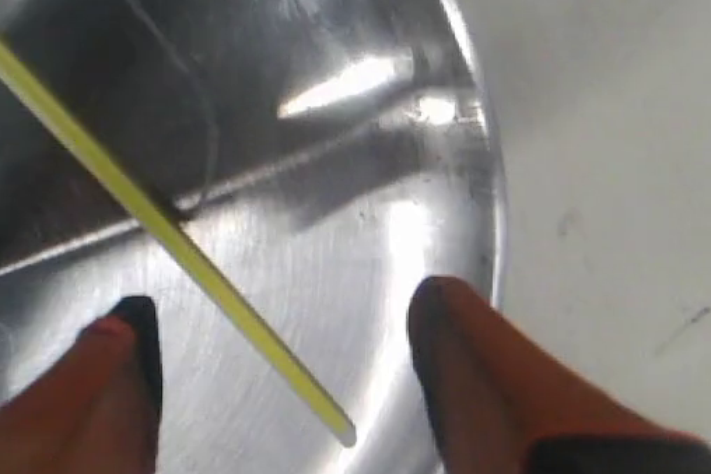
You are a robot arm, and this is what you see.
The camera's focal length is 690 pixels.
Distance between end-effector fingertips and the plate at (237, 10)? A rough figure will do.
=> 8 centimetres
